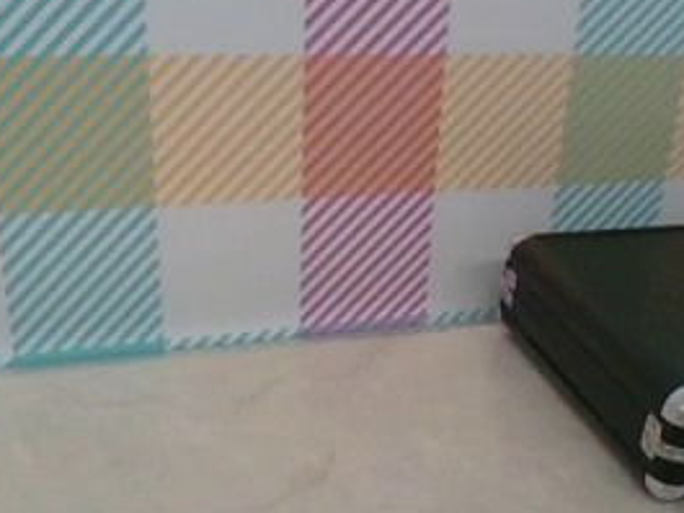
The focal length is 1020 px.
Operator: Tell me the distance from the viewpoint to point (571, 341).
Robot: Approx. 55.6 centimetres
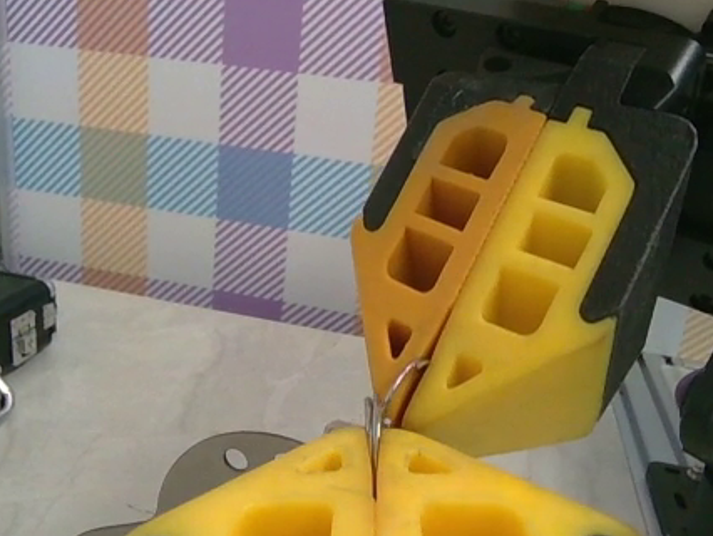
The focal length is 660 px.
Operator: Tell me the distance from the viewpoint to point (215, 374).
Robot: Approx. 58.5 centimetres
